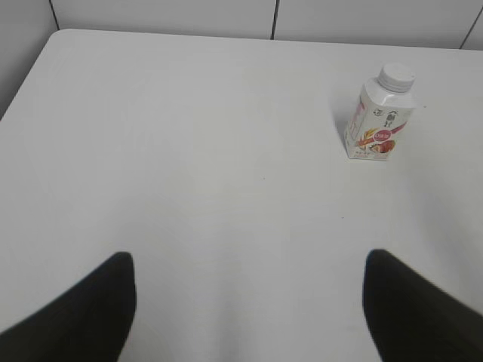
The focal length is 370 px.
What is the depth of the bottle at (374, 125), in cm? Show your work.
Real span ≈ 12.6 cm
Edges: (358, 157), (404, 66)
Span in pixels = √((404 - 358)² + (157 - 66)²) = 102 px
Depth = focal length · real span / span in pixels = 370 · 12.6 / 102 = 45.7 cm
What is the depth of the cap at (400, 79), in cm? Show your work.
Real span ≈ 3.9 cm
Edges: (381, 70), (411, 85)
Span in pixels = √((411 - 381)² + (85 - 70)²) = 34 px
Depth = focal length · real span / span in pixels = 370 · 3.9 / 34 = 42.4 cm
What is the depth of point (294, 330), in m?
0.34
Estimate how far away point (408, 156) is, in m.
0.51
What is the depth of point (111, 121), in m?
0.52
